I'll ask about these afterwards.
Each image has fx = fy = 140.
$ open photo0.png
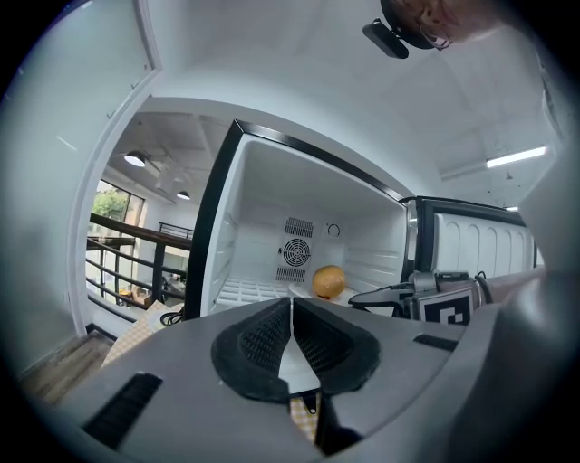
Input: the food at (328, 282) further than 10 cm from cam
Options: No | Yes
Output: Yes
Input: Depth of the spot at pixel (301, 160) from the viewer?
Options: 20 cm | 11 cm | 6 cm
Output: 20 cm
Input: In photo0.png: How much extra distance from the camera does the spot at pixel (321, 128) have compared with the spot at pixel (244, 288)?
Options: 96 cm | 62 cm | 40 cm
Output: 96 cm
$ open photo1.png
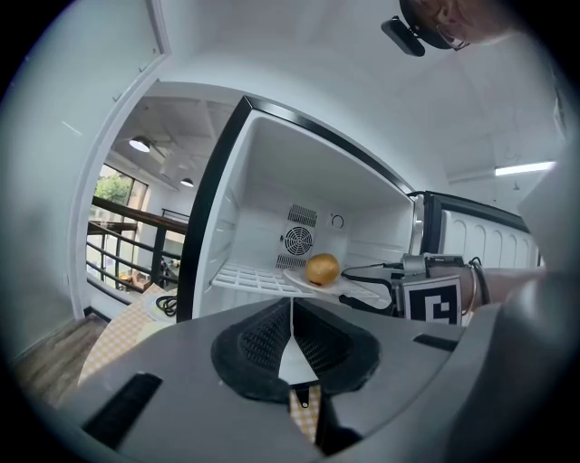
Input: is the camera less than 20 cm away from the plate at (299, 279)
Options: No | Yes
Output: No
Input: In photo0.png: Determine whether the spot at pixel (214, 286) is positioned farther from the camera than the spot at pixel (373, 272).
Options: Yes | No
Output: No
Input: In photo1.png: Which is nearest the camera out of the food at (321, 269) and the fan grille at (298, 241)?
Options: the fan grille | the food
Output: the food
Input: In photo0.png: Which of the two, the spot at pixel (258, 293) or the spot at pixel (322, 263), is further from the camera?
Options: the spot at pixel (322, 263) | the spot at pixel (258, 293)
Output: the spot at pixel (322, 263)
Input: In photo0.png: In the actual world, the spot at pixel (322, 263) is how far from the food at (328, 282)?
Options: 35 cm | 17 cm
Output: 17 cm
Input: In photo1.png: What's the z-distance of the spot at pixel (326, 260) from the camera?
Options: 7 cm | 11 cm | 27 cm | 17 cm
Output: 27 cm
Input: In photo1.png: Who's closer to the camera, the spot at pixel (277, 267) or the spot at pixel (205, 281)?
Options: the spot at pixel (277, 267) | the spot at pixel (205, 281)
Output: the spot at pixel (205, 281)
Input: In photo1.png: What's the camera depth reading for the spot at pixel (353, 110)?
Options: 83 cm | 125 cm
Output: 125 cm
